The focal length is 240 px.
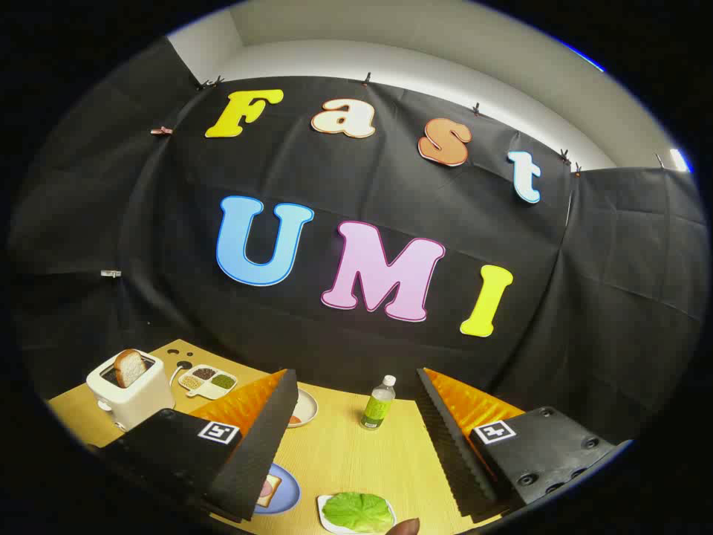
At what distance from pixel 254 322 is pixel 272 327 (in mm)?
66

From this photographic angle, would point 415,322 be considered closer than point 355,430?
No

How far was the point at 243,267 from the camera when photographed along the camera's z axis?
0.732 m

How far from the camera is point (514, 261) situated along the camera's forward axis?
752mm

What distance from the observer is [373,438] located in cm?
48.3

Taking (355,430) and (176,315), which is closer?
(355,430)

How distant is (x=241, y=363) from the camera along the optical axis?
752 millimetres

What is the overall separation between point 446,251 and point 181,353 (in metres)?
0.991

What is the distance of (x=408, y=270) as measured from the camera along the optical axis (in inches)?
29.08

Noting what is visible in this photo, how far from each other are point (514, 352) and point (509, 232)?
0.541 metres

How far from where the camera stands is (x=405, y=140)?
0.723 meters

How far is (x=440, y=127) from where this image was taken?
2.380ft

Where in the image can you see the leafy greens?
[359, 510]

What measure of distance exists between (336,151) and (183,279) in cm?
74.7

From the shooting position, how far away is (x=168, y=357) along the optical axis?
0.578 m

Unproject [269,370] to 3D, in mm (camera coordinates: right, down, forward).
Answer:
(-310, 415, 754)

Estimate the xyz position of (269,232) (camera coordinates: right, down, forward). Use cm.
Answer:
(-27.3, -12.7, 72.9)
